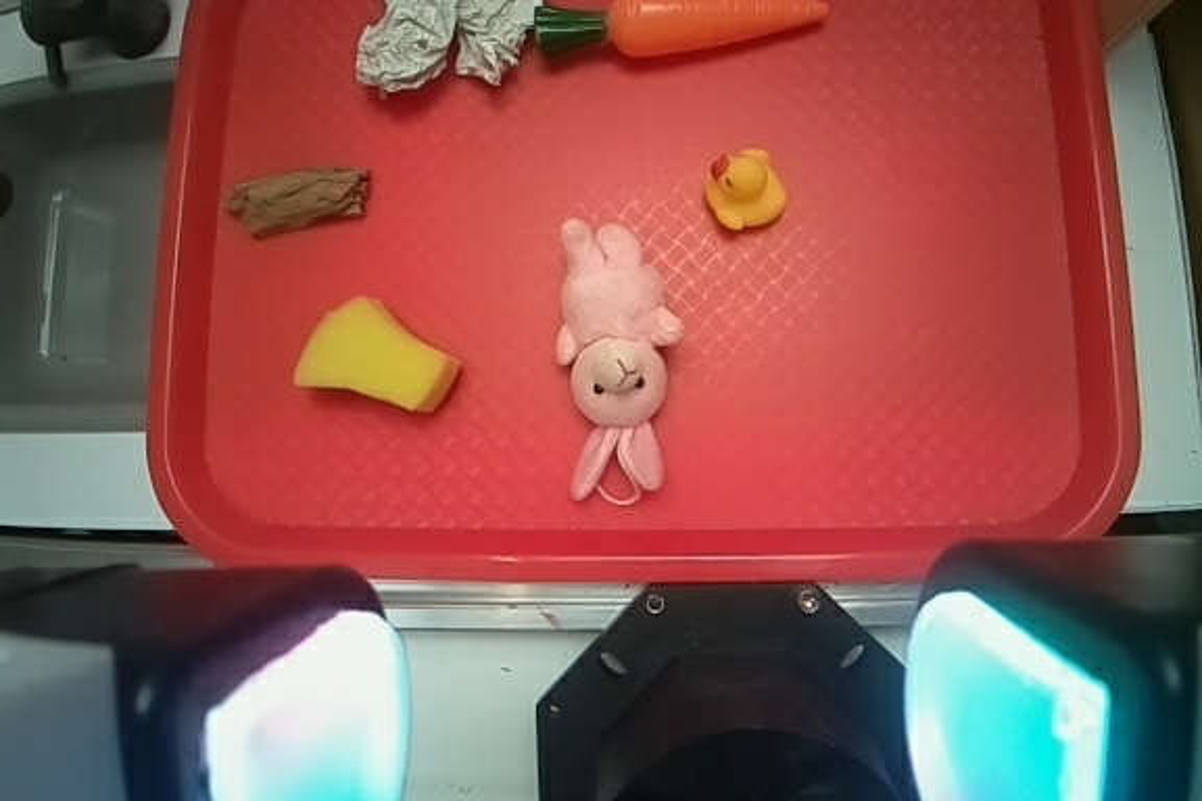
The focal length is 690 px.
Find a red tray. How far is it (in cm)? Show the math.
Position in the image: (960, 437)
Edge pixels: (163, 234), (1119, 234)
Apparent span = 1119 - 163 = 956 px
Real span ≈ 40.8 cm
Distance = focal length * real span / apparent span = 690 * 40.8 / 956 = 29.4 cm
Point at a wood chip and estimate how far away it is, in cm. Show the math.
Position in the image: (301, 203)
Edge pixels: (294, 172), (306, 227)
Apparent span = sqrt((306 - 294)^2 + (227 - 172)^2) = 56 px
Real span ≈ 2.4 cm
Distance = focal length * real span / apparent span = 690 * 2.4 / 56 = 29.6 cm
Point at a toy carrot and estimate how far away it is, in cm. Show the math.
Position in the image: (687, 19)
Edge pixels: (535, 20), (819, 20)
Apparent span = 819 - 535 = 284 px
Real span ≈ 12.4 cm
Distance = focal length * real span / apparent span = 690 * 12.4 / 284 = 30.1 cm
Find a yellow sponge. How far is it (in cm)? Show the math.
Position in the image: (376, 357)
Edge pixels: (309, 337), (460, 370)
Apparent span = sqrt((460 - 309)^2 + (370 - 337)^2) = 155 px
Real span ≈ 5.9 cm
Distance = focal length * real span / apparent span = 690 * 5.9 / 155 = 26.3 cm
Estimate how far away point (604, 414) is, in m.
0.262
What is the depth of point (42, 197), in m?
0.314
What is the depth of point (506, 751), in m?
0.277
